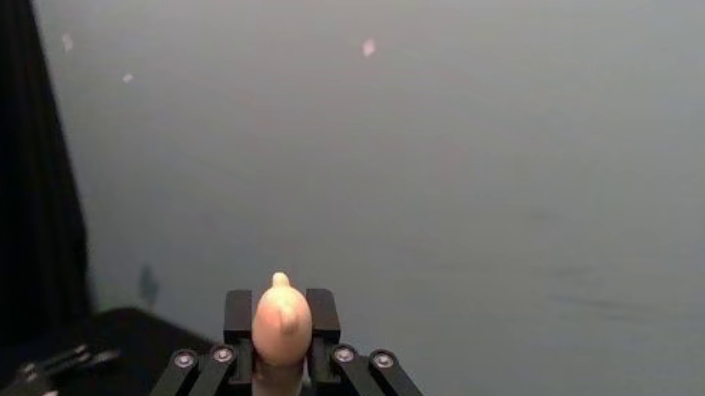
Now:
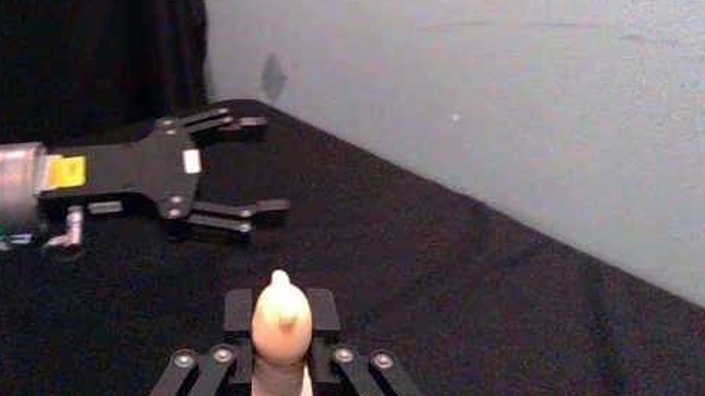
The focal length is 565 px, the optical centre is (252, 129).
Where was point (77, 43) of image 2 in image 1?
out of view
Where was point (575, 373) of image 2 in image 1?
out of view
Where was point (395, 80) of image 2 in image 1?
[247, 286]
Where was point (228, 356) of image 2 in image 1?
on the gripper
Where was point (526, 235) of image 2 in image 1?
out of view
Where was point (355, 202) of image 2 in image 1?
out of view
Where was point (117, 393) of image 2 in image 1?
out of view
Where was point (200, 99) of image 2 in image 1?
[84, 309]
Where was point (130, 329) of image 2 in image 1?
out of view
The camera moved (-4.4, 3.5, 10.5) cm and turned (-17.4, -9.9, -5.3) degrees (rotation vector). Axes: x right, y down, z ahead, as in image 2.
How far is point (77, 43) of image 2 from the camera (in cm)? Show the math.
Same point in image 1: out of view, so can't triangulate
Estimated depth ≈ 95.3 cm
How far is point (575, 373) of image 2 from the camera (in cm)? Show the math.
Same point in image 1: out of view, so can't triangulate
Estimated depth ≈ 34.1 cm
